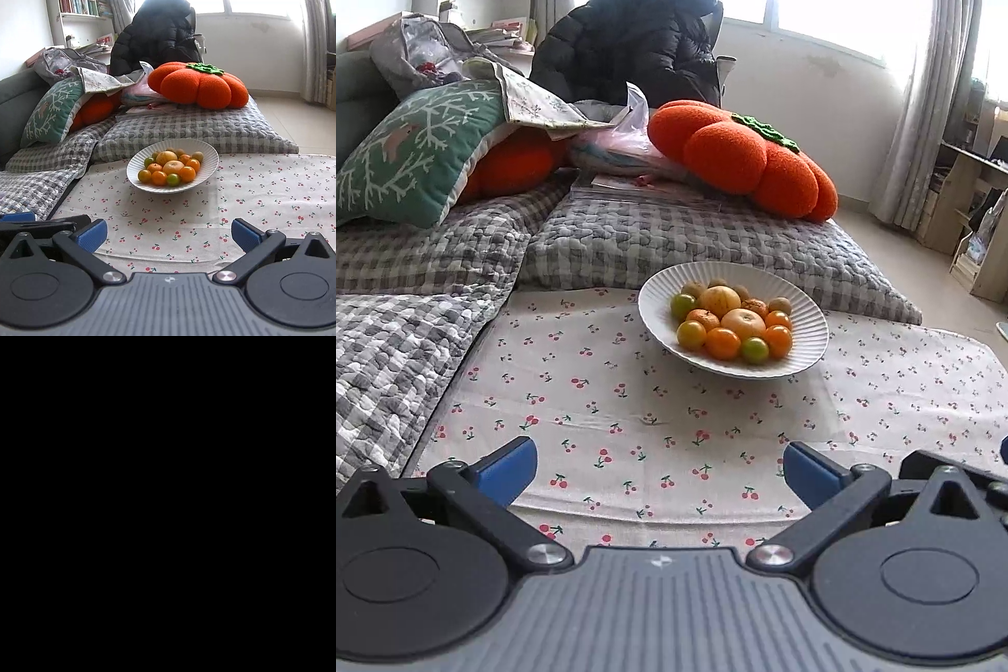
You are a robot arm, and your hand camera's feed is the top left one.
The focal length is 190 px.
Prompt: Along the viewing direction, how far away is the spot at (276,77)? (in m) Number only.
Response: 1.892

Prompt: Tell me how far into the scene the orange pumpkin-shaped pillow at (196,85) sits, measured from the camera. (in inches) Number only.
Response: 21.5

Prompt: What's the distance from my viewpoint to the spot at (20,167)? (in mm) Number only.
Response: 624

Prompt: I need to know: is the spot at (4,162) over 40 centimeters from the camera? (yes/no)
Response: Yes

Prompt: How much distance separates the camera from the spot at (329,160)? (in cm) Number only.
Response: 39.7

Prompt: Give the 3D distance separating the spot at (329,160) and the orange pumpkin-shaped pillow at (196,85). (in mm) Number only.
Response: 456

